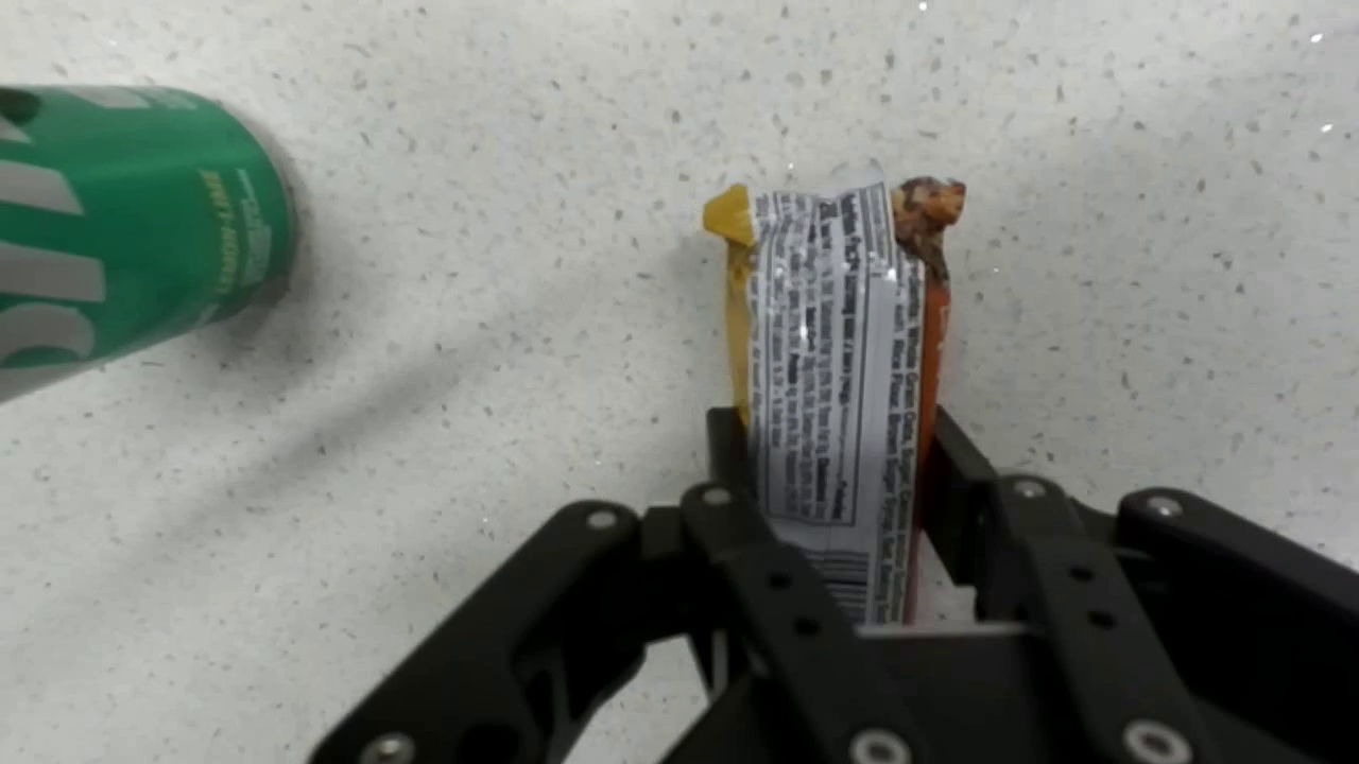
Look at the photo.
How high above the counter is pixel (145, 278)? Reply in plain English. It's 0.052 m up.
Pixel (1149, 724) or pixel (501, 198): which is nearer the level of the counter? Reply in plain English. It's pixel (501, 198).
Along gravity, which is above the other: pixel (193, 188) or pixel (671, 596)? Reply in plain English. Pixel (671, 596) is higher.
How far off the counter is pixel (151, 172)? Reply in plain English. It's 0.043 m up.
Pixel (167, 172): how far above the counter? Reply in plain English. It's 0.039 m up.
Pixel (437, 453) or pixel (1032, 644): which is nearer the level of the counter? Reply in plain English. Pixel (437, 453) is lower.
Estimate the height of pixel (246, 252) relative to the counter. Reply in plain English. It's 0.023 m up.
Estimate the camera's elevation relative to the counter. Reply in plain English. It's 0.185 m up.
